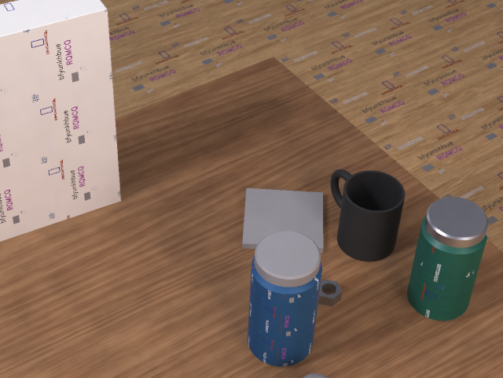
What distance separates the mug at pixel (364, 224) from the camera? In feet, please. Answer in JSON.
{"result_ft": 3.7}

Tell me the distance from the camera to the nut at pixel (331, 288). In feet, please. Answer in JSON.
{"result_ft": 3.7}

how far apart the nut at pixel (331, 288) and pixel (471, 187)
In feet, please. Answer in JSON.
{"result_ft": 3.6}

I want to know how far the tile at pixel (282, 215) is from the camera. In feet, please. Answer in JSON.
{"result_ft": 4.0}

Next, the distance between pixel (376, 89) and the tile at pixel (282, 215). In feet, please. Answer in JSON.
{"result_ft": 4.1}

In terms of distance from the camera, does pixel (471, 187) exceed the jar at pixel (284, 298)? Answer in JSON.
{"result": true}

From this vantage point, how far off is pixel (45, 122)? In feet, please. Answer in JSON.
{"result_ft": 3.6}

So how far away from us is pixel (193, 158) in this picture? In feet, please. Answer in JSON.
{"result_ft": 4.2}

